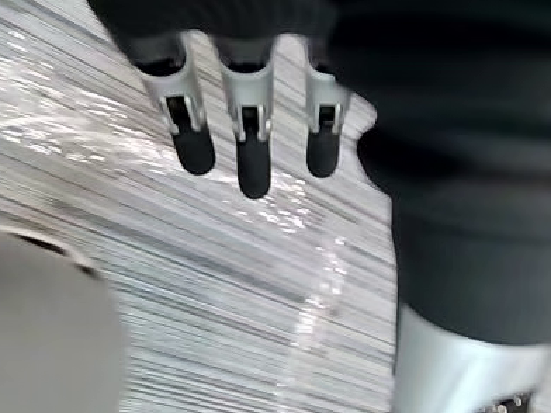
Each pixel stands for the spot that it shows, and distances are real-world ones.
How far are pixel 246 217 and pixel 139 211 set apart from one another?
14.3 cm

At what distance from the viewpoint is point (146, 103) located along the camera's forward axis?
1.883ft

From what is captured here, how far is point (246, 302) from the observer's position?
0.603 meters

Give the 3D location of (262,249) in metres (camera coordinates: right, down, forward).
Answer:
(-0.019, 0.063, 0.620)

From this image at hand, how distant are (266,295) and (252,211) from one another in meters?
0.125

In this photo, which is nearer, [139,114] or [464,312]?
[464,312]

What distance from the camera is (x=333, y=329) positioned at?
65.8 centimetres

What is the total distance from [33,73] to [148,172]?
159 millimetres

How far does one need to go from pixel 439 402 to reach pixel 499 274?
28 millimetres

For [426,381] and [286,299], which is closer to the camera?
[426,381]

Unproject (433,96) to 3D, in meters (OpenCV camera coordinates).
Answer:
(0.022, -0.015, 0.060)

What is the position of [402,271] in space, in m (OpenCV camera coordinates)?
(0.025, 0.013, 0.080)

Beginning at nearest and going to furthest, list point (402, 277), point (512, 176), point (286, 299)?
point (512, 176), point (402, 277), point (286, 299)

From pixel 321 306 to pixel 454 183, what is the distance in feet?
2.005

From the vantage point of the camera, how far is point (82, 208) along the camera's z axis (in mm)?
531

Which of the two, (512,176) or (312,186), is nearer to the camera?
(512,176)

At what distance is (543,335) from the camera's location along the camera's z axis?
6.6 centimetres

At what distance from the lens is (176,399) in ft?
1.807

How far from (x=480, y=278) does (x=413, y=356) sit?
20mm

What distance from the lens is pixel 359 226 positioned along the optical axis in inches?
27.24

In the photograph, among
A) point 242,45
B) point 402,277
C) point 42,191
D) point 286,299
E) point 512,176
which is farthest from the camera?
point 286,299

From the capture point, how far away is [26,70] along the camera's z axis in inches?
20.62

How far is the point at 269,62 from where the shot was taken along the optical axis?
176 millimetres
